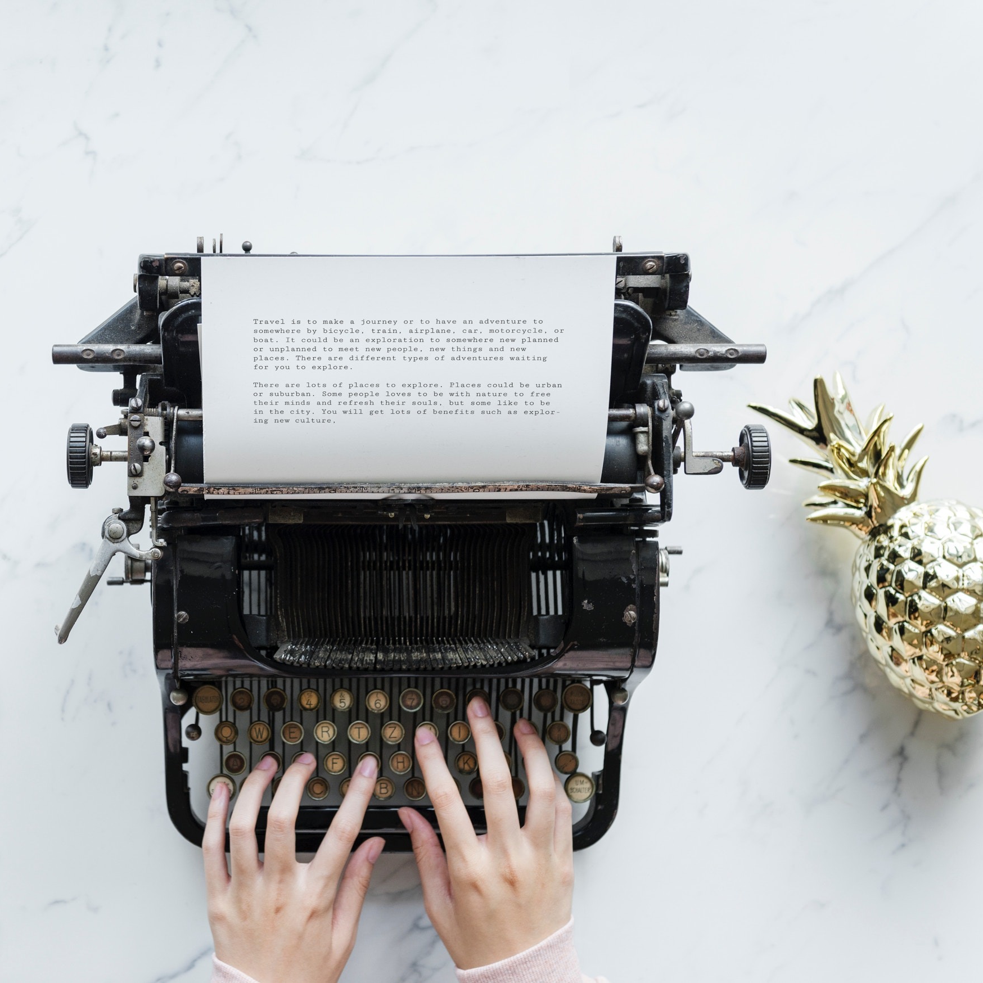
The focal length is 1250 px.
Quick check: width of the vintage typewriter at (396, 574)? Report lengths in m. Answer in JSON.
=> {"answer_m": 0.331}
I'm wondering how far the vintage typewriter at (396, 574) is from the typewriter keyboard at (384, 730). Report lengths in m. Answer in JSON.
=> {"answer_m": 0.085}
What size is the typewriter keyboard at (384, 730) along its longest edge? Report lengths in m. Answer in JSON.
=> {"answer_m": 0.222}
